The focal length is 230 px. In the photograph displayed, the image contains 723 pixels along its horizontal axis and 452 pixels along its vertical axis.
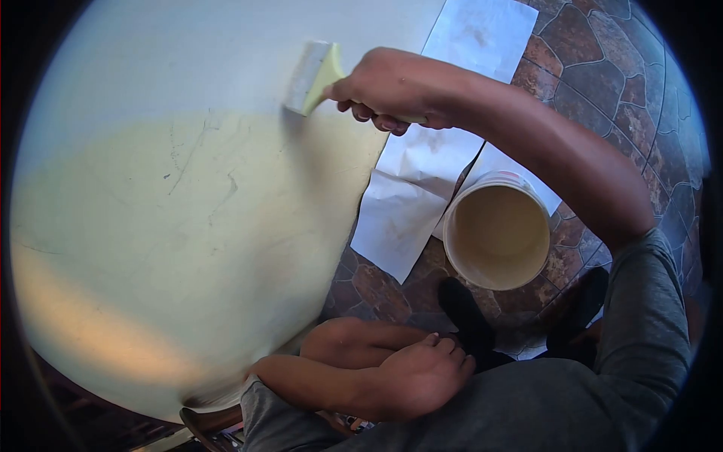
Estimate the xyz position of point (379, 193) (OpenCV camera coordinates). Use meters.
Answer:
(0.040, -0.094, 0.601)

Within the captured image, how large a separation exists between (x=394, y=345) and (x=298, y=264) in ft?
1.183

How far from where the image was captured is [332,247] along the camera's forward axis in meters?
0.710

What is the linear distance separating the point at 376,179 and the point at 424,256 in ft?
0.803

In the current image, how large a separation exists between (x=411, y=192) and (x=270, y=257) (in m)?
0.361

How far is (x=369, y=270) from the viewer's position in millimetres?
750

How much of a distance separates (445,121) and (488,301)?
1.757 ft

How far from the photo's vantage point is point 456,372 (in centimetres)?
20.5

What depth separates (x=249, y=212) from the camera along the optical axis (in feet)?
1.149

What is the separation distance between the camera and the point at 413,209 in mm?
567

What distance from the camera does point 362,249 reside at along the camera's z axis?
72.8 centimetres

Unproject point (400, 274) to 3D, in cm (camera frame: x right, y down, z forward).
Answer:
(10.6, 13.3, 67.3)

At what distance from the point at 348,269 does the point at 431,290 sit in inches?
12.14

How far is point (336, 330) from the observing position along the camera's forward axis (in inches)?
13.57

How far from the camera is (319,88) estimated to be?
21.3 centimetres

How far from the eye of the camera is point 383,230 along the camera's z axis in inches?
25.76

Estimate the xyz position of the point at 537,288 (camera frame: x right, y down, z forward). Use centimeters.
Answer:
(42.9, 14.4, 44.0)
